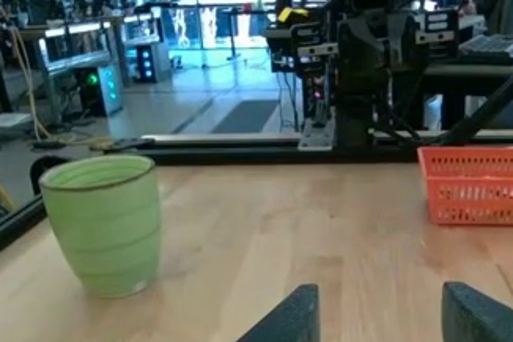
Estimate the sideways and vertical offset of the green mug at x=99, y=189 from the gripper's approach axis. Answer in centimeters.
18.2 centimeters left, 5.9 centimeters down

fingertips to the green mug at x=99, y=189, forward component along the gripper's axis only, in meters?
roughly 0.262 meters

